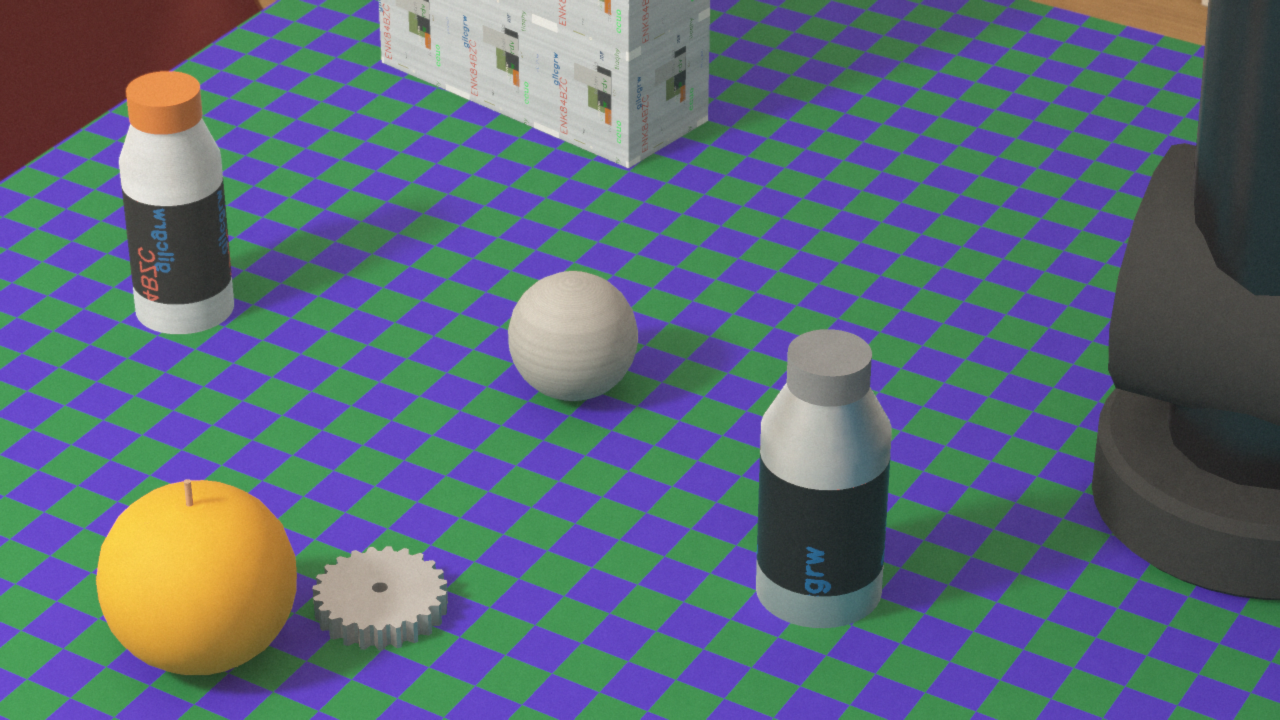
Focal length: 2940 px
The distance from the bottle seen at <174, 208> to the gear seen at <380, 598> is 22.0 centimetres.
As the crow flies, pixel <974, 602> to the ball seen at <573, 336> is 19.6 centimetres.
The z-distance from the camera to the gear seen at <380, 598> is 108.7 centimetres.
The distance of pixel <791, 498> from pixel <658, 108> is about 35.1 centimetres.
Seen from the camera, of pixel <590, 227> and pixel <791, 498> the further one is pixel <590, 227>.
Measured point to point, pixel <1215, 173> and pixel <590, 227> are 36.1 centimetres apart.
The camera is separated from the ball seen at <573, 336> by 117.5 centimetres.
